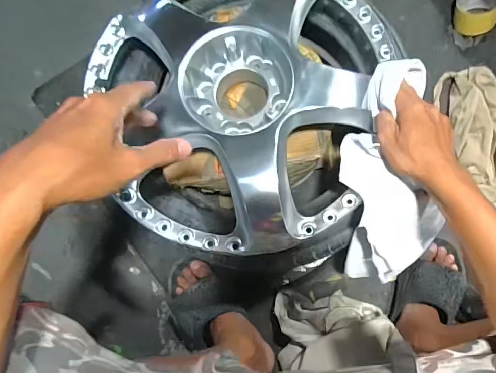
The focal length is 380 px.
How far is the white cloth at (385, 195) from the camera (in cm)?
50.7
